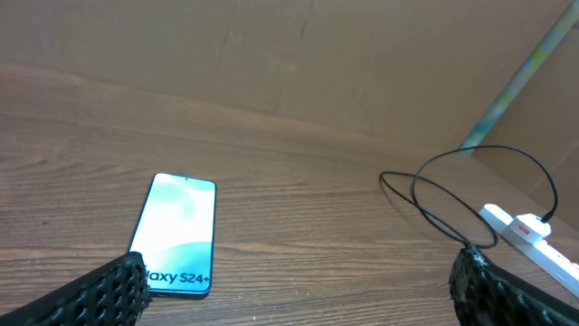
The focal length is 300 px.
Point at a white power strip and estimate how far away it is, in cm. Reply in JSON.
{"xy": [526, 232], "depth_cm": 52.0}
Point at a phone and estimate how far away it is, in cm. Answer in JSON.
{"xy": [175, 226], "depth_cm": 29.4}
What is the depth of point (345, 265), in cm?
34.6
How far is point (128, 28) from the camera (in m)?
0.486
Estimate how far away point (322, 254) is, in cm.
35.0
